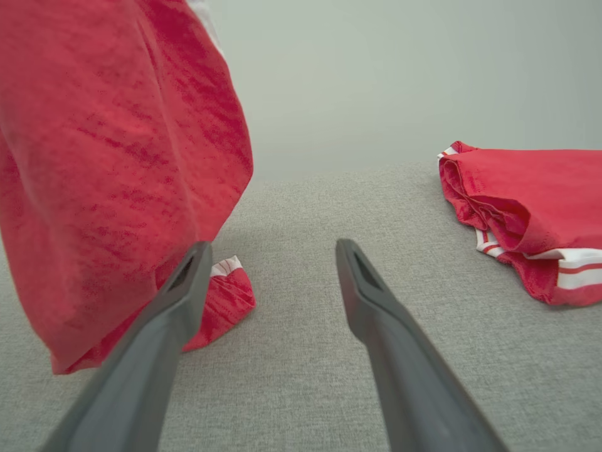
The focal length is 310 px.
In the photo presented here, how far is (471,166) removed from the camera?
0.316m

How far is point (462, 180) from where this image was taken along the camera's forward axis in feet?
1.020

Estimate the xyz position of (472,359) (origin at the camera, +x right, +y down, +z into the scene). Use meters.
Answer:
(0.101, 0.079, 0.194)

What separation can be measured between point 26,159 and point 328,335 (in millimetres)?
189

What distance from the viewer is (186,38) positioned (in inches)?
5.64

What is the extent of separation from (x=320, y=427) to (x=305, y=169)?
2.088ft

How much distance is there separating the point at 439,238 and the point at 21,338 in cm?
36.6

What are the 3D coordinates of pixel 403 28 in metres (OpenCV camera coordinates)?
(0.198, -0.382, 0.616)

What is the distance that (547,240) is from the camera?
0.735 ft

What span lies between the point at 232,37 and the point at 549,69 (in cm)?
65.4

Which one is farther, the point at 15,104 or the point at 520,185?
the point at 520,185

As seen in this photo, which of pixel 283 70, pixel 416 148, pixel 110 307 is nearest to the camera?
pixel 110 307

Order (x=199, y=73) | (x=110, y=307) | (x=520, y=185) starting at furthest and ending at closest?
(x=520, y=185)
(x=199, y=73)
(x=110, y=307)

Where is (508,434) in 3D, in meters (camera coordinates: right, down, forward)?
(0.103, 0.104, 0.162)

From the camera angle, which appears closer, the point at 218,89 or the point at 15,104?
the point at 15,104

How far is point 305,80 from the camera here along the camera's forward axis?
652mm

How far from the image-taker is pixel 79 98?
0.324ft

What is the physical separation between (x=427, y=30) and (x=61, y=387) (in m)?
0.771

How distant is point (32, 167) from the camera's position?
0.096 meters

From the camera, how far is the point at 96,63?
101 millimetres

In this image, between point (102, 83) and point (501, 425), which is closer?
point (102, 83)

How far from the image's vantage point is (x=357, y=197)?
1.188 feet

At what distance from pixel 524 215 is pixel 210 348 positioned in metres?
0.242
